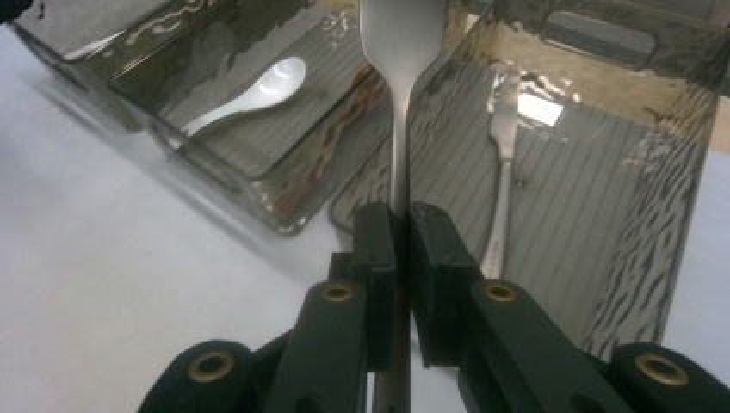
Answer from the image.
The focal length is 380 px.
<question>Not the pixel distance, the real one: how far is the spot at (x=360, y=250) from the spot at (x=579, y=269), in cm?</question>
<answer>~22 cm</answer>
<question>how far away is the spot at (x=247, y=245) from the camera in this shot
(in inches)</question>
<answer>~11 in</answer>
